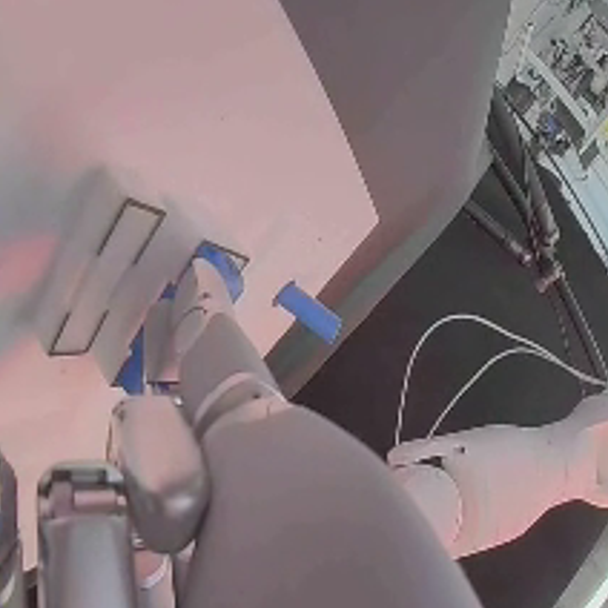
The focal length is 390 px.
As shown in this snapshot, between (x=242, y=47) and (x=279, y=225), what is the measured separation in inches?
3.92

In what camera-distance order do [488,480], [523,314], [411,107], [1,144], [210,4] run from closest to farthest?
[1,144]
[210,4]
[411,107]
[488,480]
[523,314]

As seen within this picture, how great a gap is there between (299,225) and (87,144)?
0.144 meters

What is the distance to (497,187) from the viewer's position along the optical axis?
0.689m

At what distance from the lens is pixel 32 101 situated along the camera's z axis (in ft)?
0.248

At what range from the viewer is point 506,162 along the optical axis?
2.122ft

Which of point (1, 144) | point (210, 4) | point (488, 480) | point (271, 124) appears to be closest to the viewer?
point (1, 144)

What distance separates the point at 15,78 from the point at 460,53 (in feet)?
0.863

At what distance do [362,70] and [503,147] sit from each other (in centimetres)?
54.3

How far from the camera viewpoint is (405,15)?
174mm

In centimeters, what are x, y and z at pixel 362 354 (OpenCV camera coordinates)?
(10.4, 6.9, 69.5)

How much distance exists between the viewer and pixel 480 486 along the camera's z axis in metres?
0.371

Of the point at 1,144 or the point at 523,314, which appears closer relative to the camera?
the point at 1,144

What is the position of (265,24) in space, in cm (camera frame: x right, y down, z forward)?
(-1.0, -7.3, 11.8)

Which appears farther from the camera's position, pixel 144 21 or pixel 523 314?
pixel 523 314

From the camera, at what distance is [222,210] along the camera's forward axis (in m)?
0.164

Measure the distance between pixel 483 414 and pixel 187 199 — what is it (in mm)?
648

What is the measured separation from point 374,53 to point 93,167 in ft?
0.442

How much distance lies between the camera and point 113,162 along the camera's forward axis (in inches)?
4.14

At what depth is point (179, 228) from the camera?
0.145 meters

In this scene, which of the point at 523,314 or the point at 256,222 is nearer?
the point at 256,222

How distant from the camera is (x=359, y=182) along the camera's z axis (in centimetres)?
25.9

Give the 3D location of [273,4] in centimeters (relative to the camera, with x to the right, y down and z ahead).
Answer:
(-0.7, -7.7, 11.5)
